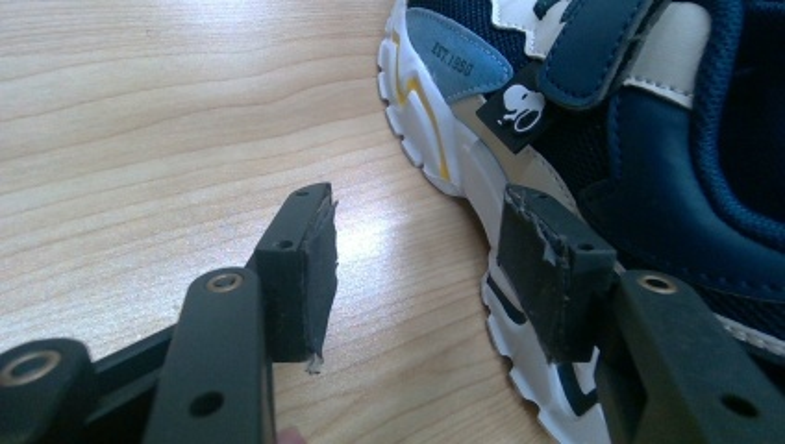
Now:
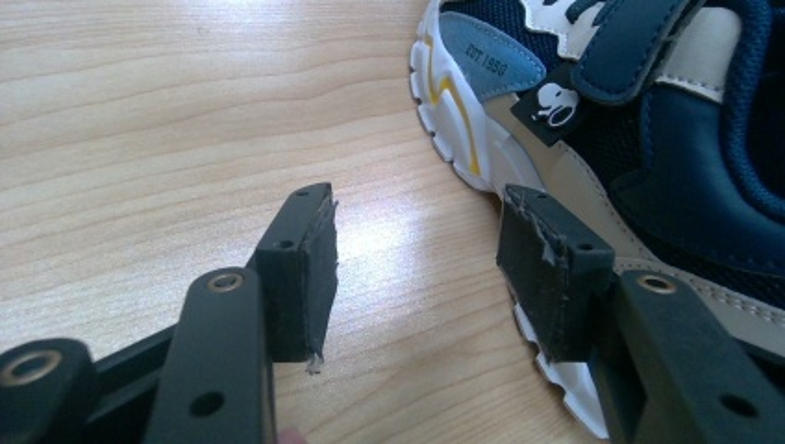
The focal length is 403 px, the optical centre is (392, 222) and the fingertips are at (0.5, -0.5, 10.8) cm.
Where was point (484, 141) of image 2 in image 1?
[452, 145]
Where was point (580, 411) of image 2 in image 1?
[554, 428]
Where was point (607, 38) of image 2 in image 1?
[572, 37]
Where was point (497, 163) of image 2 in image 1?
[466, 168]
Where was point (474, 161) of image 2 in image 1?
[444, 166]
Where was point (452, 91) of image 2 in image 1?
[419, 92]
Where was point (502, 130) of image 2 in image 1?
[471, 133]
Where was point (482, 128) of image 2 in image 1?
[450, 131]
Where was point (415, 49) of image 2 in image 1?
[383, 46]
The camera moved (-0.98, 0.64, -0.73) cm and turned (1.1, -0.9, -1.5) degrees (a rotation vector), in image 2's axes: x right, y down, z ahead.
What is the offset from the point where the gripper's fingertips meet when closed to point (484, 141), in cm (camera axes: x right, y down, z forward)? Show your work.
In image 1: (452, 145)
Lens distortion: small
Corrected for the turn = (452, 145) rotated by (-1.1, 0.9, 1.5) degrees = (460, 154)
Parallax in x = 460 − 484 = -24 px
Pixels from centre = 460 − 392 = 68 px
Depth = (focal length × move right − pixels from centre × move ahead) ÷ parallax = (403 × (-0.98) − 68 × (-0.73)) ÷ (-24) = (-394.94 − (-49.64)) ÷ (-24) = -345.3 ÷ (-24) = 14.4 cm
Right of the camera = (x − centre x) × depth ÷ focal length = (484 − 392) × 14.4 ÷ 403 = 3.3 cm
Down from the camera = (y − centre y) × depth ÷ focal length = (141 − 222) × 14.4 ÷ 403 = -2.9 cm
From the fingertips = (right, down, depth) − fingertips = (3.3, -2.9, 14.4) − (0.5, -0.5, 10.8) = (2.8, -2.4, 3.6) cm
Is that point where the fingertips would close? no
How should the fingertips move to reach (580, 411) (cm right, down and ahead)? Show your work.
In image 1: (554, 428)
Lens distortion: small
Corrected for the turn = (554, 428) rotated by (-1.1, 0.9, 1.5) degrees = (557, 444)
Parallax in y = 444 − 411 = 33 px
Pixels from centre = 444 − 222 = 222 px
Depth = (focal length × move down − pixels from centre × move ahead) ÷ parallax = (403 × 0.64 − 222 × (-0.73)) ÷ 33 = (257.92 − (-162.06)) ÷ 33 = 419.98 ÷ 33 = 12.7 cm
Right of the camera = (x − centre x) × depth ÷ focal length = (580 − 392) × 12.7 ÷ 403 = 5.9 cm
Down from the camera = (y − centre y) × depth ÷ focal length = (411 − 222) × 12.7 ÷ 403 = 6.0 cm
From the fingertips = (right, down, depth) − fingertips = (5.9, 6.0, 12.7) − (0.5, -0.5, 10.8) = (5.4, 6.5, 1.9) cm
Is that point where the fingertips would close? no
